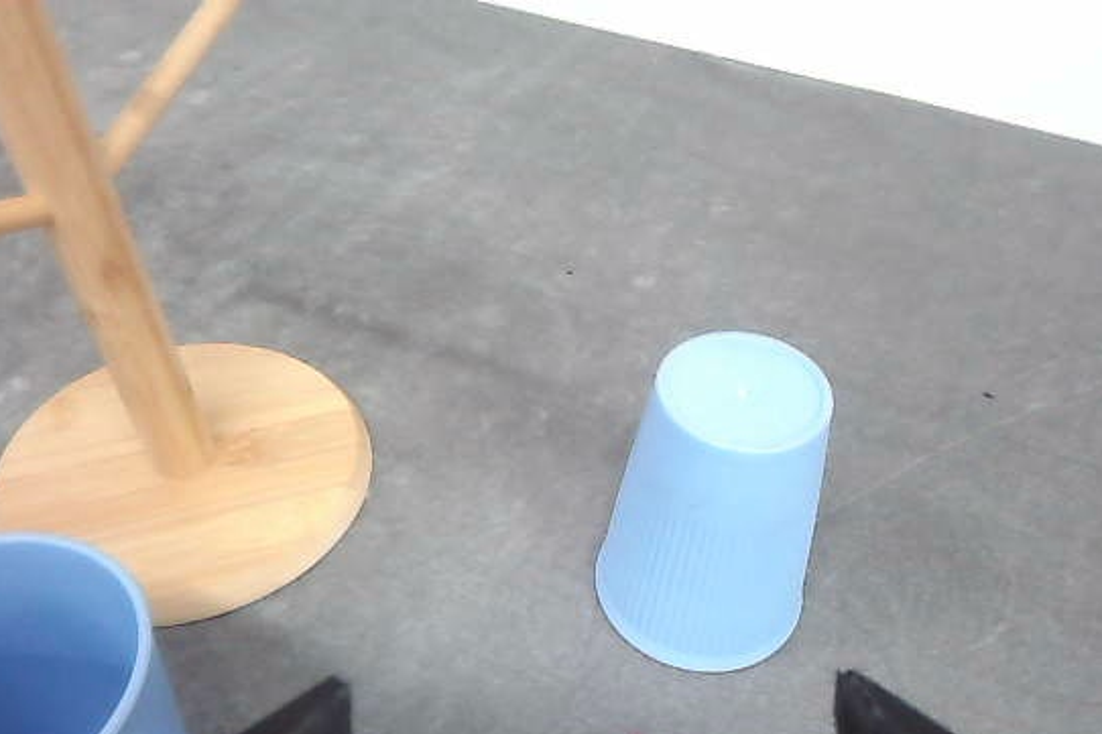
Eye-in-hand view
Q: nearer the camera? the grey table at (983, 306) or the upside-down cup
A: upside-down cup
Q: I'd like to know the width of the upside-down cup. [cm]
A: 6.8
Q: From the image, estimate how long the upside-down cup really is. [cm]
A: 12.7
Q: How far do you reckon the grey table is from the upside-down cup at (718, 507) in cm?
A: 29.2
